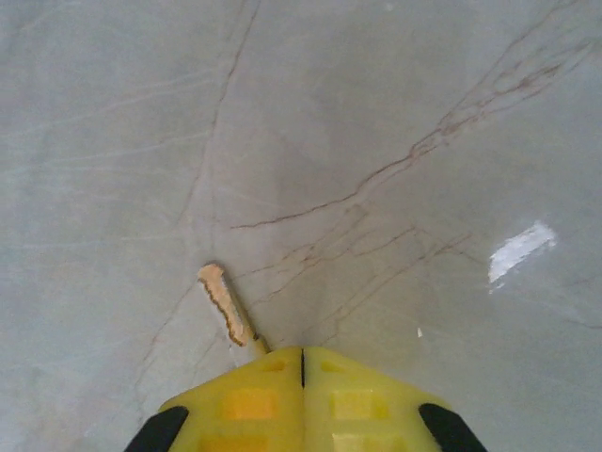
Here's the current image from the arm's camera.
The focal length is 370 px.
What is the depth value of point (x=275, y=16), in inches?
2.7
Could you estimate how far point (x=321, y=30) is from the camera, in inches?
2.6
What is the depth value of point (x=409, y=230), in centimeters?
7.8
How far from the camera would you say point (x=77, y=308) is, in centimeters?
10.5
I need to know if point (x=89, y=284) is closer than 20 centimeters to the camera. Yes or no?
yes
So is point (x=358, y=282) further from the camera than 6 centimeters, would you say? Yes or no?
yes
